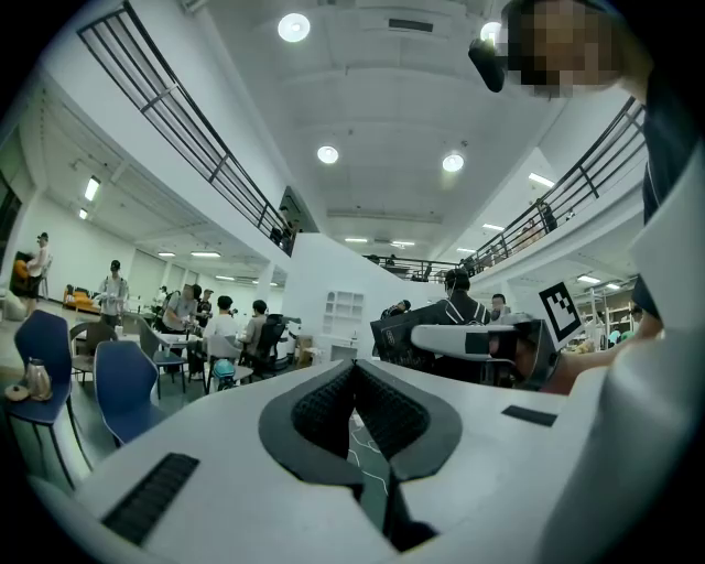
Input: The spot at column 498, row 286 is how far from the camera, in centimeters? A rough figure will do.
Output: Roughly 391cm.
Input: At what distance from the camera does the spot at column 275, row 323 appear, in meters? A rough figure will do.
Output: Approximately 2.59m.
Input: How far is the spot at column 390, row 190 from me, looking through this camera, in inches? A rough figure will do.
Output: Its depth is about 223in.
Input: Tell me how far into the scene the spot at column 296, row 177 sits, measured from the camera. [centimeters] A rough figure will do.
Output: Maybe 466cm.
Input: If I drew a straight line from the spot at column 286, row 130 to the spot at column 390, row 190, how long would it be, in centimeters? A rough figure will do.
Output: Roughly 392cm.
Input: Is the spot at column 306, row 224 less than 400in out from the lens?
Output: yes
